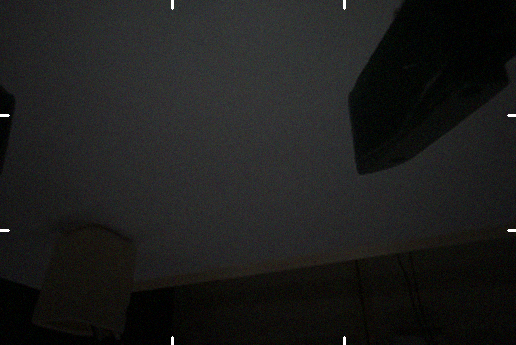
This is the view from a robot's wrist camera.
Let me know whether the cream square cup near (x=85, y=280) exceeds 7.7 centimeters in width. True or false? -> true
